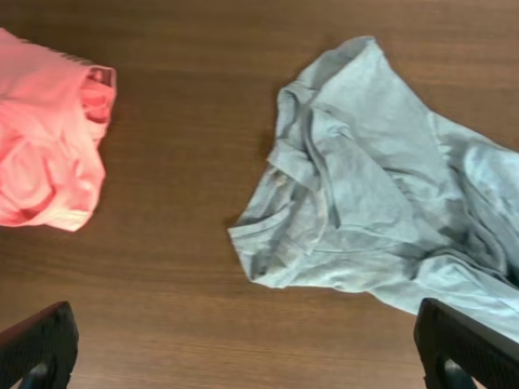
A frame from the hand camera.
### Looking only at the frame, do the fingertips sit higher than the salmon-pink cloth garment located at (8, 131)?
No.

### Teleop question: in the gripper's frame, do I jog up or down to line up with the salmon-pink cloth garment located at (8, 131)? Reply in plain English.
In the gripper's own frame, the vertical direction toward the salmon-pink cloth garment located at (8, 131) is down.

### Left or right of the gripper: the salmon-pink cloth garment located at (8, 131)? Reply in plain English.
Horizontally, the salmon-pink cloth garment is offset from the gripper to the left.

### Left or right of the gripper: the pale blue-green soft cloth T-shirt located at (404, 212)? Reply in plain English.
Horizontally, the pale blue-green soft cloth T-shirt is offset from the gripper to the right.

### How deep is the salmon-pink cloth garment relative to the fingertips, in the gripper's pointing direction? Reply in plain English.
The forward distance from the fingertips along the gripper's pointing direction to the salmon-pink cloth garment is 12.4in.

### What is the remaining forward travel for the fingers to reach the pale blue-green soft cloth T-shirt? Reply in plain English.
Along the tool axis, the pale blue-green soft cloth T-shirt sits beyond the tool tip by 10.6in.

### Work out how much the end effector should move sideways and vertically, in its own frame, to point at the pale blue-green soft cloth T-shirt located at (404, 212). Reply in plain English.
To center the pale blue-green soft cloth T-shirt located at (404, 212) on the tool axis, the gripper moves 6.8in right and 4.5in down.

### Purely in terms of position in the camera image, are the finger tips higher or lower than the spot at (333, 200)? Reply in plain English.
The finger tips are lower in the camera image.

